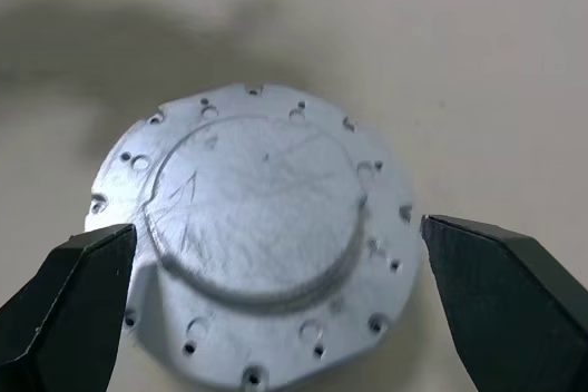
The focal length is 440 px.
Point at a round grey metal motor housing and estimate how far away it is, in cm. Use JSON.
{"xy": [270, 206], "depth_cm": 11.0}
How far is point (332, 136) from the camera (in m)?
0.124
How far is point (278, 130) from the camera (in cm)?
12.1
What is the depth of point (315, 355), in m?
0.099
